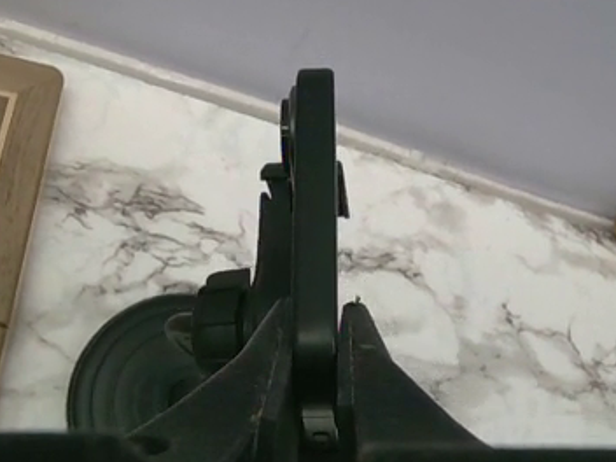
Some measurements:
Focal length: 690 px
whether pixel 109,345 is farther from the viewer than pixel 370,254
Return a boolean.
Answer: false
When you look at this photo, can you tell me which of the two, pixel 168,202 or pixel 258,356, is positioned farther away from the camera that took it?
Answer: pixel 168,202
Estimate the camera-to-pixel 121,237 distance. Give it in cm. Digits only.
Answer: 38
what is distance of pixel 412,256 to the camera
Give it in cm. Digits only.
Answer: 44
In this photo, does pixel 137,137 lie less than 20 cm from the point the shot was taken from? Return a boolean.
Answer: false
